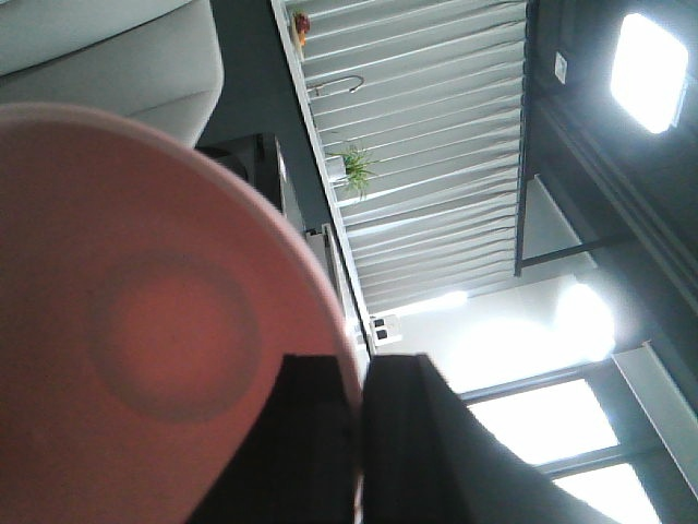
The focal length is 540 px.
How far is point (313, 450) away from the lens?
88mm

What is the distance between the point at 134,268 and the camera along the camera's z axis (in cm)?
17.7

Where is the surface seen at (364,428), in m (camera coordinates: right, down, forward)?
(0.004, 0.033, 0.099)

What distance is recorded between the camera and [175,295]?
0.584ft

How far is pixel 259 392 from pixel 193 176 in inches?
2.96

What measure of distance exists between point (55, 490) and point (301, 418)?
0.401 ft

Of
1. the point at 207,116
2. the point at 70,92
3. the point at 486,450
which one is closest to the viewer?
the point at 486,450

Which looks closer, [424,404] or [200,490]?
[424,404]

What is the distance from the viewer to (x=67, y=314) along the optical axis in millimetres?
181

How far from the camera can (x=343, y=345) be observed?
0.121 m

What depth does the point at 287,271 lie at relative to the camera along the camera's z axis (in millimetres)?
150

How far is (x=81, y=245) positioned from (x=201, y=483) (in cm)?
8.5

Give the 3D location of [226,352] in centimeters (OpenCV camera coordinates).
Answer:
(-4.0, 3.4, 18.0)

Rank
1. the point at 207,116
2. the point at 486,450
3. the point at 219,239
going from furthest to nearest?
the point at 207,116 → the point at 219,239 → the point at 486,450

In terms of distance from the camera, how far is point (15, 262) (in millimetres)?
167

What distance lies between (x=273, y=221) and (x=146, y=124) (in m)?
0.972

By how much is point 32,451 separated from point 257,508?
134 millimetres

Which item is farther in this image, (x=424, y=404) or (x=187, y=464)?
(x=187, y=464)

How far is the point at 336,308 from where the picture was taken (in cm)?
13.2

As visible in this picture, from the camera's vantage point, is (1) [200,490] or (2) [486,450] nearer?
(2) [486,450]

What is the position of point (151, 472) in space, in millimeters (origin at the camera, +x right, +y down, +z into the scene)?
(-64, 73, 178)

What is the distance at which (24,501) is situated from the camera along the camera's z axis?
0.541ft

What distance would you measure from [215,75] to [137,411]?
0.996 m
